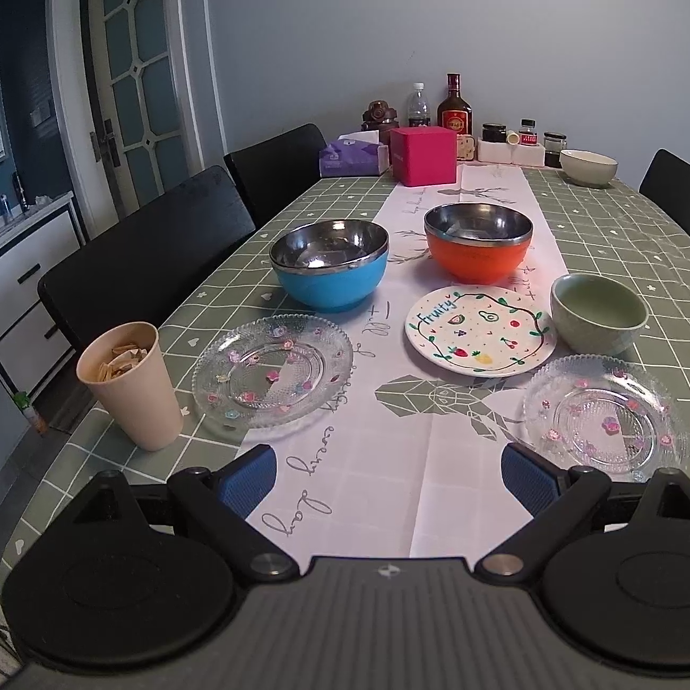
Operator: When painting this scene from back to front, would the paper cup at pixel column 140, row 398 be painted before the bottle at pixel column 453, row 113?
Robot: no
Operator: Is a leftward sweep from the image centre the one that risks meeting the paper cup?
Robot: yes
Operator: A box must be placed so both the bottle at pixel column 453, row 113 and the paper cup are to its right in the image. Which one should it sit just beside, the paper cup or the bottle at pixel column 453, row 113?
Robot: the paper cup
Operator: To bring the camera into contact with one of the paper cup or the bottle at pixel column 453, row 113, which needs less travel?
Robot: the paper cup
